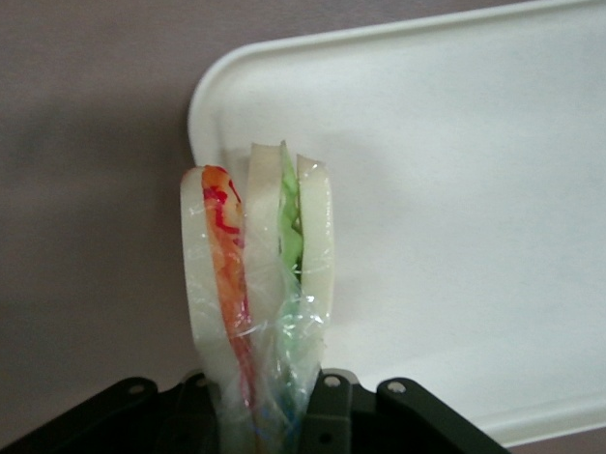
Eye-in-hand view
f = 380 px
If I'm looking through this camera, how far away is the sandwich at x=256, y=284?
Maybe 11.1 cm.
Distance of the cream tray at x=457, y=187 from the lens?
The camera is 19.3 cm from the cream tray at x=457, y=187.
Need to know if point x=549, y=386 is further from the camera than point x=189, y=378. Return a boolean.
true
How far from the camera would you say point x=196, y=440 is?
Point x=196, y=440 sits about 8.5 cm away.
